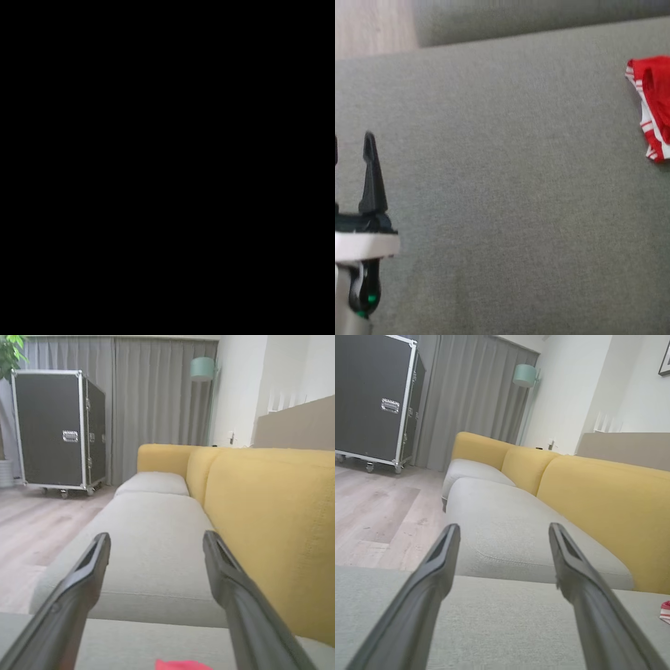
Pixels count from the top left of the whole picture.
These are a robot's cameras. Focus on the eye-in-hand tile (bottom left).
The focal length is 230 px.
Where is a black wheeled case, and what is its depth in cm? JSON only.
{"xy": [55, 431], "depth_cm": 232.0}
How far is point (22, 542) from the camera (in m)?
1.489
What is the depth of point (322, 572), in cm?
43.7
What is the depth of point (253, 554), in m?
0.628
